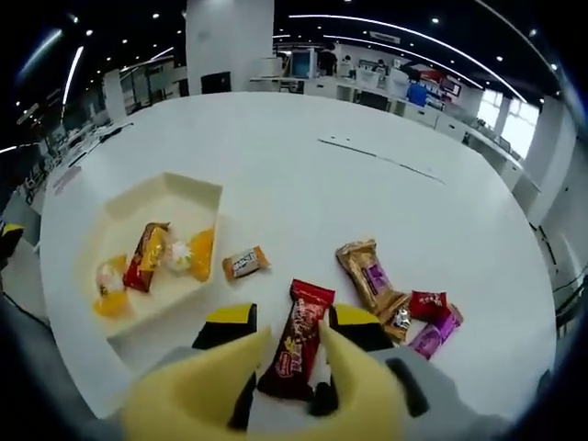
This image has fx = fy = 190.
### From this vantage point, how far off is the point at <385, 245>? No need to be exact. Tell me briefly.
Somewhere near 8 inches.

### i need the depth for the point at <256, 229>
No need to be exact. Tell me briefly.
That's 8 inches.

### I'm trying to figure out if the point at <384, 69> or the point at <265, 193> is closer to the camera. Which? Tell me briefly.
Looks like the point at <265, 193>.

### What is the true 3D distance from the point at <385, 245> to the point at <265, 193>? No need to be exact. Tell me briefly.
Best guess: 6 inches.

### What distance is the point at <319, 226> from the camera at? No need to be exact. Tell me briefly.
Around 8 inches.

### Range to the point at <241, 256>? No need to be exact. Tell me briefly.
Close to 7 inches.

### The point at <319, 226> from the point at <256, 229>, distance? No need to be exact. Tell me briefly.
Close to 3 inches.

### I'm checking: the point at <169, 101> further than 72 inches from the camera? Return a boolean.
False

